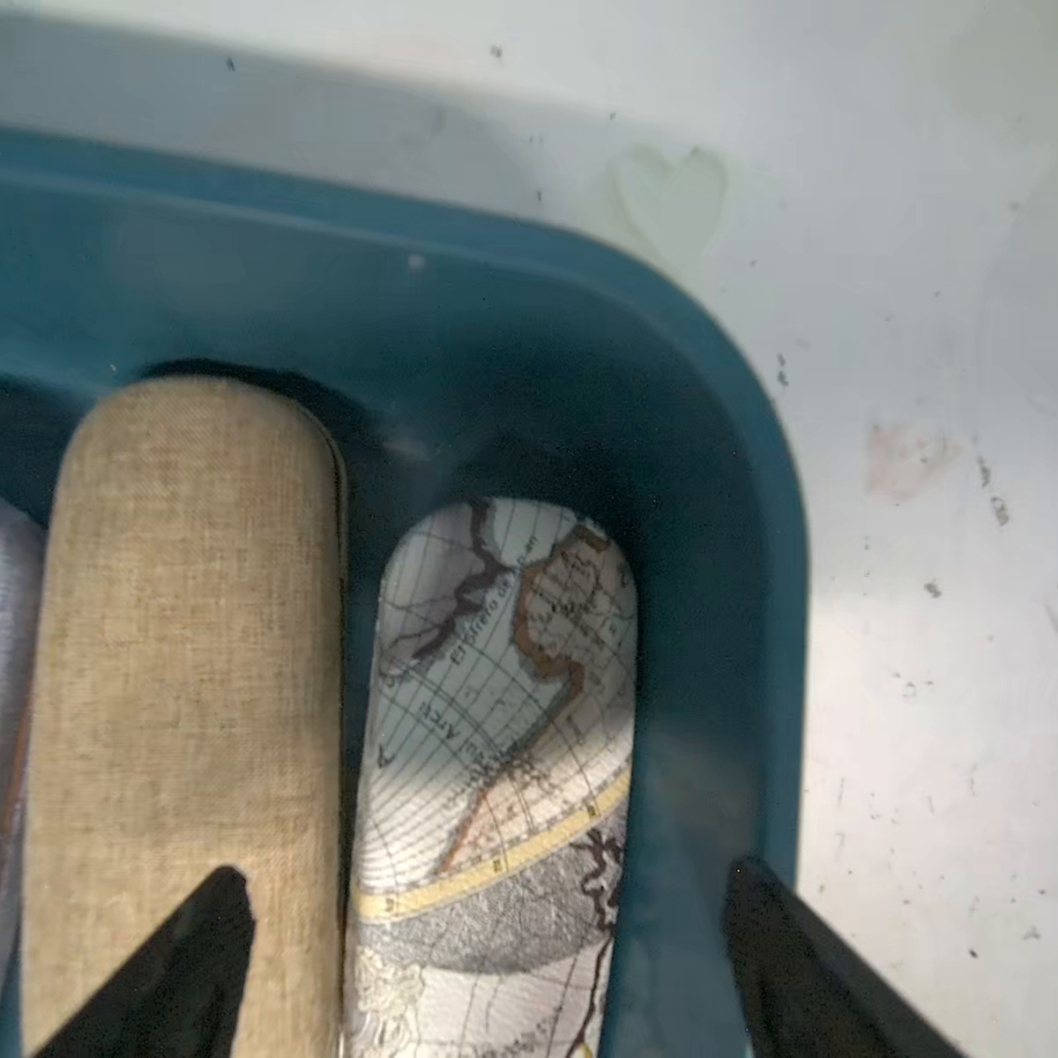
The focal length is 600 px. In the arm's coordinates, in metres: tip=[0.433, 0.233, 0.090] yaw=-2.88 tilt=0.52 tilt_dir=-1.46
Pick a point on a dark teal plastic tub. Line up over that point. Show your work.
Dark teal plastic tub: pixel (691, 429)
Where the gripper would land: (457, 803)
Gap right in the image ≈ 0.043 m
Gap up in the image ≈ 0.071 m
Image right, in the arm's axes = (cos(yaw), sin(yaw)) = (cos(-2.88), sin(-2.88)) = (-0.966, -0.259)
Image up, in the arm's axes = (-sin(yaw), cos(yaw)) = (0.259, -0.966)
Move = gap right × image right + gap up × image up = 0.043 × (-0.966, -0.259) + 0.071 × (0.259, -0.966) = (-0.023, -0.080) m
Goal = tip + move = (0.433, 0.233) + (-0.023, -0.080) = (0.410, 0.153) m
Length of the move = √((-0.023)² + (-0.080)²) = 0.083 m
Lined up already (within 0.02 m)? 0.083 ≥ 0.02, so no
